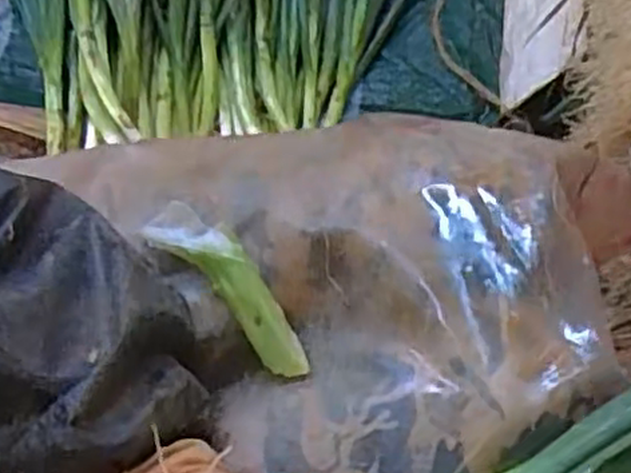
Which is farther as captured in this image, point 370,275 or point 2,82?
point 2,82

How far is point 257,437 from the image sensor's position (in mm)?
380

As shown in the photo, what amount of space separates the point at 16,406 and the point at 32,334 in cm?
3.0

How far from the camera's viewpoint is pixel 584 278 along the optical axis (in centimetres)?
37.2

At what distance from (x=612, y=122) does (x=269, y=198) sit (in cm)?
30.8

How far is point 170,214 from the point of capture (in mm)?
422

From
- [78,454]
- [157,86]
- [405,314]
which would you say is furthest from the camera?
[157,86]

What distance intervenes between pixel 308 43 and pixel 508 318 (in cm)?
55.5

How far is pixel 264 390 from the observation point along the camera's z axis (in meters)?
0.399

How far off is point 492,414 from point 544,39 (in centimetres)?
58.0

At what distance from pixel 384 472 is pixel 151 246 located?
0.543ft

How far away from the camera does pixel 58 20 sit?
0.895 meters

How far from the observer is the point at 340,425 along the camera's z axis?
0.360 metres

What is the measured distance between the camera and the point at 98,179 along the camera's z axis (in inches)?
18.46

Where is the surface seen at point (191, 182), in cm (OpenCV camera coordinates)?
(-6.6, -2.9, 45.0)

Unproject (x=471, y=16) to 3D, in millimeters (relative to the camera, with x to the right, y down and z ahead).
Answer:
(165, -233, 856)

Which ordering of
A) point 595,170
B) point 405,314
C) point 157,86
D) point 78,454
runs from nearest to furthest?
point 78,454, point 405,314, point 595,170, point 157,86

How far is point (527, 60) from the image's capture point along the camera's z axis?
0.838 metres

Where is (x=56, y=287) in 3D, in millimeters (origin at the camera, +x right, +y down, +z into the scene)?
(-113, 23, 371)

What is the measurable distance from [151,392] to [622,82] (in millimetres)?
405

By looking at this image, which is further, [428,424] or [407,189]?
[407,189]

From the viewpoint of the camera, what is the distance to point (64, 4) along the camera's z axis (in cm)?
88.7

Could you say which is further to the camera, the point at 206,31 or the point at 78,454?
the point at 206,31
